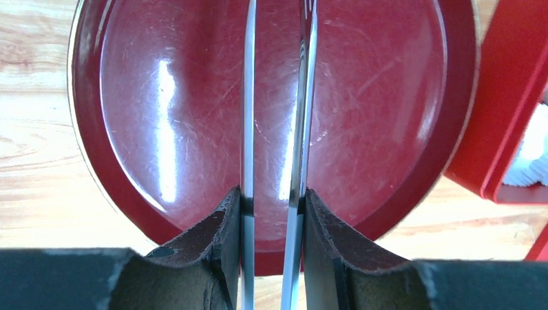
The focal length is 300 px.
<question>In this picture, how far from the camera is point (x=272, y=192)?
a: 0.431m
b: 0.262m
c: 0.160m</question>
<answer>b</answer>
<question>Is point (x=354, y=29) nearer to the camera than point (x=316, y=169), or the other way round?
a: point (x=354, y=29)
b: point (x=316, y=169)</question>
<answer>a</answer>
<question>Where along the depth axis is the dark red round plate @ (x=365, y=94), counting from the camera?
a: 0.402m
b: 0.249m</question>
<answer>b</answer>
<question>Point (x=444, y=207) closer than point (x=205, y=135)?
a: Yes
b: No</question>
<answer>b</answer>
<question>Can you tell how far point (x=219, y=215) is from the camera?
a: 0.105m
b: 0.194m</question>
<answer>a</answer>
<question>From where this photo was taken, how far away is point (x=424, y=139)?
a: 0.186m
b: 0.281m
c: 0.123m</question>
<answer>b</answer>
